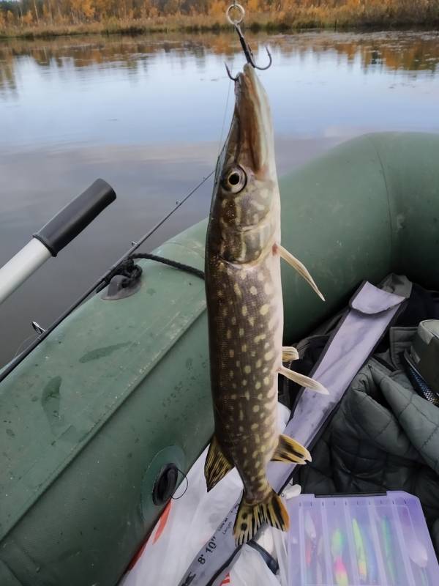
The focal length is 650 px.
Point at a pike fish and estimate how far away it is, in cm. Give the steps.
Location: (249, 313)
Edge pixels: (245, 68), (249, 537)
Size in pixels = √((249 - 245)² + (537 - 68)²) = 469 px
Real size ≈ 46.4 cm
Depth = focal length · real size / size in pixels = 650 · 46.4 / 469 = 64.3 cm
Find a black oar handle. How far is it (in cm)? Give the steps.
Location: (75, 216)
Edge pixels: (44, 245), (110, 185)
Size in pixels = √((110 - 44)² + (245 - 185)²) = 89 px
Real size ≈ 11.0 cm
Depth = focal length · real size / size in pixels = 650 · 11.0 / 89 = 80.3 cm
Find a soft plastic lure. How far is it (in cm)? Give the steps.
Location: (359, 551)
Edge pixels: (355, 518), (364, 581)
Size in pixels = √((364 - 355)² + (581 - 518)²) = 64 px
Real size ≈ 8.2 cm
Depth = focal length · real size / size in pixels = 650 · 8.2 / 64 = 83.3 cm
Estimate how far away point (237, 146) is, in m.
0.601
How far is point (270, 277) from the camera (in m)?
0.645
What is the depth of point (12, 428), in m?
0.723
